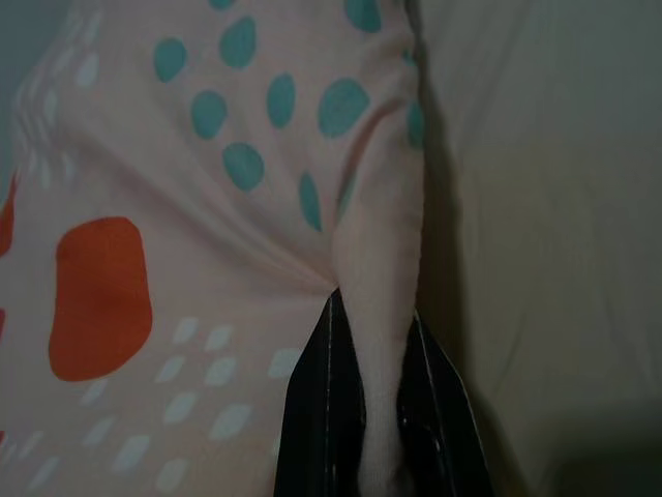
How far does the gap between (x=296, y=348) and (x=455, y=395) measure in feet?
0.16

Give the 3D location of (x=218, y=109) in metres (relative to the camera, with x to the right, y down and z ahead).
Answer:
(-0.034, -0.042, 0.122)

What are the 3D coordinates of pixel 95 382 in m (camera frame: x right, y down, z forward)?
(-0.079, 0.044, 0.138)

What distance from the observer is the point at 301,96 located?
0.346 ft

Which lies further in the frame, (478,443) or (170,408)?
(170,408)

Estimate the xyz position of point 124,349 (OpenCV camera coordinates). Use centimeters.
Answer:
(-6.9, 3.3, 13.8)

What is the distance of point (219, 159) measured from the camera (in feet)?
0.40

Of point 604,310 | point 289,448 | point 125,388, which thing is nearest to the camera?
point 289,448

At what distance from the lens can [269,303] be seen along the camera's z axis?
4.68 inches

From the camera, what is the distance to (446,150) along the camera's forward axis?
0.12 metres

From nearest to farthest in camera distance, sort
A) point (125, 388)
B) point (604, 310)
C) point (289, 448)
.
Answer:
point (289, 448), point (604, 310), point (125, 388)

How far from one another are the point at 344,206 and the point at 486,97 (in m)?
0.06

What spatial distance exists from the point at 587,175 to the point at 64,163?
0.581 feet

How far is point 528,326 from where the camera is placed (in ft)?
0.34

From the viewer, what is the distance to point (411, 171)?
0.10 meters

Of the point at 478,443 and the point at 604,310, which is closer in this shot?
the point at 478,443

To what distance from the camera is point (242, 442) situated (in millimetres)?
105

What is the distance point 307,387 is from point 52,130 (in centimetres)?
15.5

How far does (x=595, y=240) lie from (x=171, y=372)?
4.83 inches

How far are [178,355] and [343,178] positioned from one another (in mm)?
77

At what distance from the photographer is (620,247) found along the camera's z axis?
0.320ft

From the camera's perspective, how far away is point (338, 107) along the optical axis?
0.324 feet
